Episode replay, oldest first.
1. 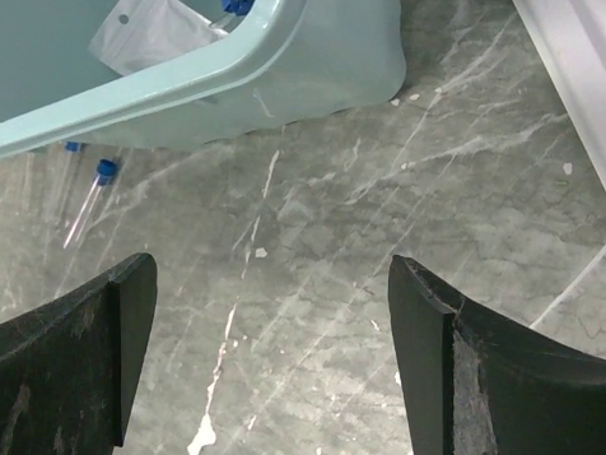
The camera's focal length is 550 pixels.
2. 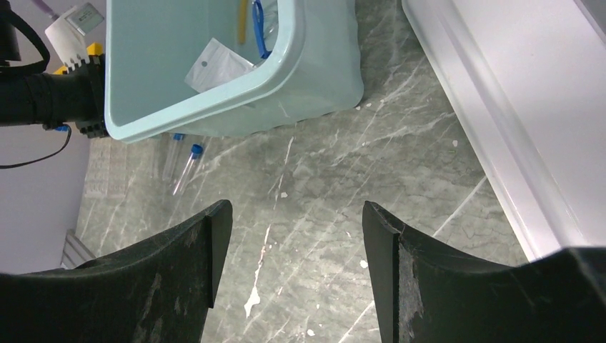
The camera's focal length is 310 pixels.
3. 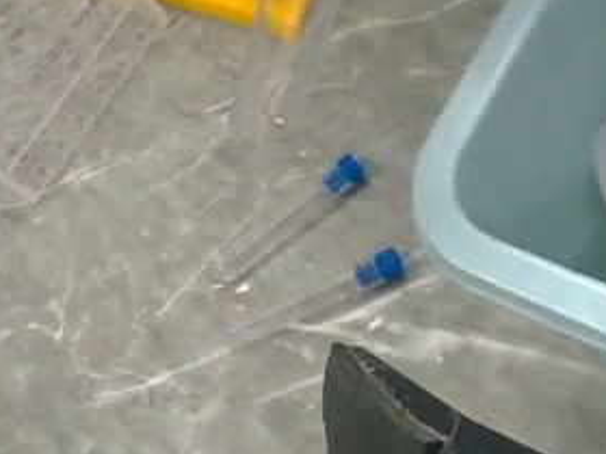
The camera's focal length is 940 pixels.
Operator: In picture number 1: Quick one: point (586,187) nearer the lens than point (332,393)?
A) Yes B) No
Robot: A) Yes
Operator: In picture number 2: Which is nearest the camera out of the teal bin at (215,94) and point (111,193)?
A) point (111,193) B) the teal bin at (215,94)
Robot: B) the teal bin at (215,94)
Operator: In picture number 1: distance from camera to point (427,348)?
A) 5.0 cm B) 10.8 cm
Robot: B) 10.8 cm
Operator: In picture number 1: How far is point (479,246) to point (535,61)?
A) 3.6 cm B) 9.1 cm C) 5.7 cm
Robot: B) 9.1 cm
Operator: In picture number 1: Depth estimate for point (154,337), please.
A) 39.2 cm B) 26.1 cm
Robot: A) 39.2 cm
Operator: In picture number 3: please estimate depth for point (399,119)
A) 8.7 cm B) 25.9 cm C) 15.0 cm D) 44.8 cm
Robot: D) 44.8 cm
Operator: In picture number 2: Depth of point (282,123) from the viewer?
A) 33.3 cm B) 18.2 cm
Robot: A) 33.3 cm
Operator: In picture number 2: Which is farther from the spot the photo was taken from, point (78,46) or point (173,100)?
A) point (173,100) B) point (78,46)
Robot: B) point (78,46)
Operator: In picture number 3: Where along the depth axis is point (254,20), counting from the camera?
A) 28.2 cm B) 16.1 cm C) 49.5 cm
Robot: C) 49.5 cm
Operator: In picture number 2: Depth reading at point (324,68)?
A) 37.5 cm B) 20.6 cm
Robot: B) 20.6 cm
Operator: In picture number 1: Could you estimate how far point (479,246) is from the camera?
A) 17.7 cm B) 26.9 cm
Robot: B) 26.9 cm
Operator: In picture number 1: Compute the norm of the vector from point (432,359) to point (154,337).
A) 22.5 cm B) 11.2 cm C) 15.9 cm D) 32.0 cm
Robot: D) 32.0 cm
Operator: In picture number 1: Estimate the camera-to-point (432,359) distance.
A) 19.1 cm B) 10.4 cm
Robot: B) 10.4 cm
